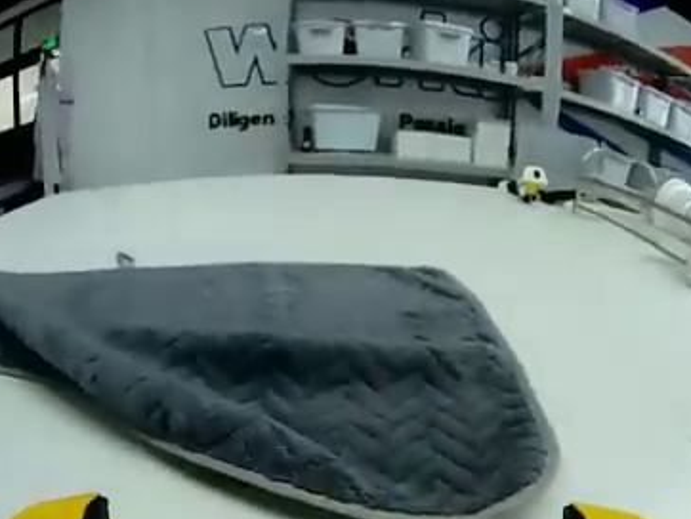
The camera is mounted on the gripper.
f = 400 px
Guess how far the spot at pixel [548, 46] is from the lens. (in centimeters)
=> 187.6 cm
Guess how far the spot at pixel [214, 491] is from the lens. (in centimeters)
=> 16.1 cm
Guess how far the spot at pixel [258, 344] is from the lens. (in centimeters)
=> 25.6 cm
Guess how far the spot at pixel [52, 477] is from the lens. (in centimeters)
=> 14.8 cm
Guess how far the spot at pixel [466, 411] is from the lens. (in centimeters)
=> 21.5 cm
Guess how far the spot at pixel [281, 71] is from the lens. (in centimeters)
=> 250.6 cm
